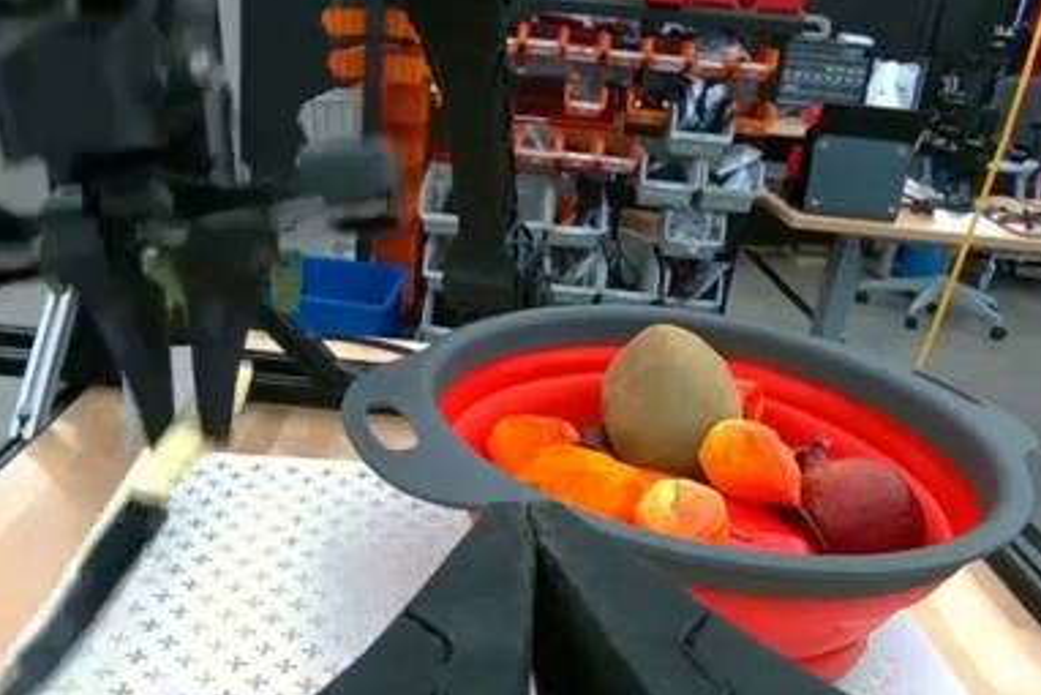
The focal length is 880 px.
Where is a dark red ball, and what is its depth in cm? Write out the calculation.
Position in the image: (862, 505)
Opposite edges: (802, 502), (922, 502)
Size in the image = 922 - 802 = 120 px
True size: about 3.9 cm
Depth = focal length * true size / size in the image = 880 * 3.9 / 120 = 28.6 cm
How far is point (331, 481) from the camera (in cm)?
40.7
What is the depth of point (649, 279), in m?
2.45
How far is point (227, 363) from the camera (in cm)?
32.7
